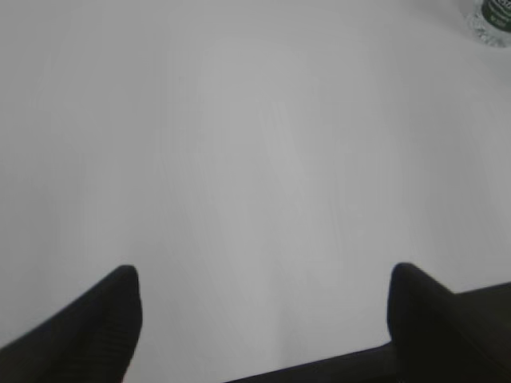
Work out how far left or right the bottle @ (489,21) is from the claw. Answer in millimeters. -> right 233
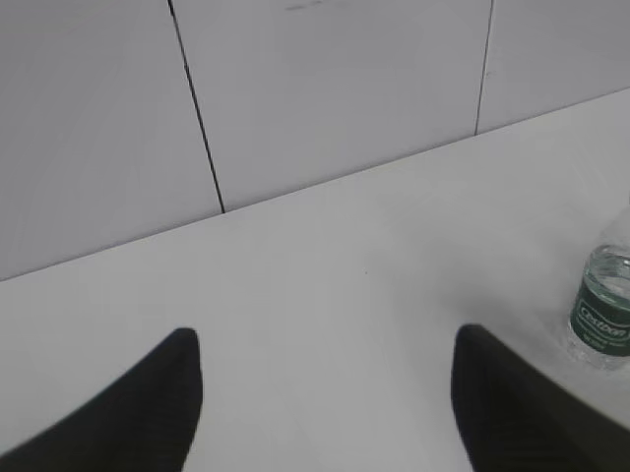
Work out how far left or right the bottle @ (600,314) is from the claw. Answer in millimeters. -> right 219
